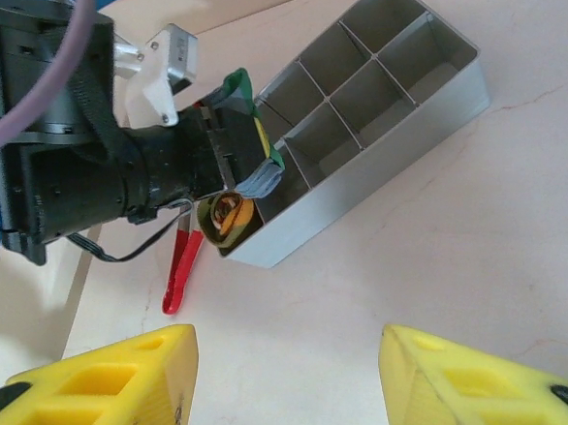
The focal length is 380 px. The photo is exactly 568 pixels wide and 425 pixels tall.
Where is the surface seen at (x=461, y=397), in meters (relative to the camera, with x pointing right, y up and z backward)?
(0.029, -0.030, -0.061)

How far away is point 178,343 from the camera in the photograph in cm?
8.0

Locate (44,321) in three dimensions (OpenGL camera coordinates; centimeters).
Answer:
(-45.8, -20.9, -72.1)

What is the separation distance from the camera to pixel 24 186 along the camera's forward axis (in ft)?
0.618

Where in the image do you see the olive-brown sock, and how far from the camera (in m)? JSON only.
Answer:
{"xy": [227, 216], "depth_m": 0.387}

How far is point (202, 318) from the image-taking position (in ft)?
1.663

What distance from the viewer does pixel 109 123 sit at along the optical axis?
200 mm

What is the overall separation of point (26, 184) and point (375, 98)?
1.086 ft

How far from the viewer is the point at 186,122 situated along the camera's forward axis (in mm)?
262

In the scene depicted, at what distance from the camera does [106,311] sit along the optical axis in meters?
0.639

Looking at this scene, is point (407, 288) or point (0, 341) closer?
point (407, 288)

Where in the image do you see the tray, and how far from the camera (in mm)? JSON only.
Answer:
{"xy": [382, 160], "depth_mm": 365}

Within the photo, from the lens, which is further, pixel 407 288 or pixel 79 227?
pixel 407 288

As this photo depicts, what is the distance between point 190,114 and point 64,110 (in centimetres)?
9.0

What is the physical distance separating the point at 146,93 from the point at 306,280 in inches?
10.44

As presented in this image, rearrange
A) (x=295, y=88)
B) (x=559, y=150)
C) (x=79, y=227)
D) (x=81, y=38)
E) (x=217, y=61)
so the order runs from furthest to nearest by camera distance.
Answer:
(x=217, y=61), (x=295, y=88), (x=559, y=150), (x=79, y=227), (x=81, y=38)

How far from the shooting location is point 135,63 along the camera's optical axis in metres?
0.278

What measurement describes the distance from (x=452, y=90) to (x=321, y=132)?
140 millimetres

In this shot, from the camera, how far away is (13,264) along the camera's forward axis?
2.225 feet
